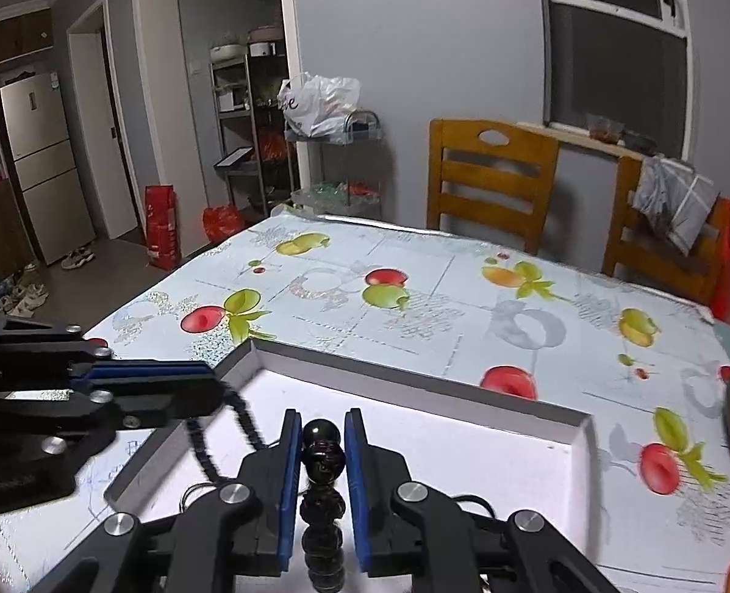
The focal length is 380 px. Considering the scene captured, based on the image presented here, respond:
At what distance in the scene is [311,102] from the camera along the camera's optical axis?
3.598 feet

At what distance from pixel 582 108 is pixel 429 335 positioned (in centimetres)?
114.7

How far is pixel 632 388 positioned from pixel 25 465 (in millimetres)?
441

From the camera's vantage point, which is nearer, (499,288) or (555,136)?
(499,288)

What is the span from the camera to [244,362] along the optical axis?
0.316 meters

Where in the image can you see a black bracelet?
(322, 504)

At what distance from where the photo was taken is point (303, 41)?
1.228 m

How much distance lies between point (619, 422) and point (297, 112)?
120.3 centimetres

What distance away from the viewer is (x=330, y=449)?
0.109m

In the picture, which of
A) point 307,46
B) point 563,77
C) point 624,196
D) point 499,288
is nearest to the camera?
point 499,288

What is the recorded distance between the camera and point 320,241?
58.2 centimetres

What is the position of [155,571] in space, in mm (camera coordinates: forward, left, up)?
(54, 43, -58)

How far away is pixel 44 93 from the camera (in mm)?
1930

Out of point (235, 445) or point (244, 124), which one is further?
point (244, 124)

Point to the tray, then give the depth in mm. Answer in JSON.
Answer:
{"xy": [421, 385], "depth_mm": 280}

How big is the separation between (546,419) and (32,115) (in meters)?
3.668

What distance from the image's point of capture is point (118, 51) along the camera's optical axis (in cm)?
164.7

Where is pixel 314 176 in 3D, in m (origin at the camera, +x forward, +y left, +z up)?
(1.522, 0.203, 0.511)

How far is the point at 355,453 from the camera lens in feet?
0.310
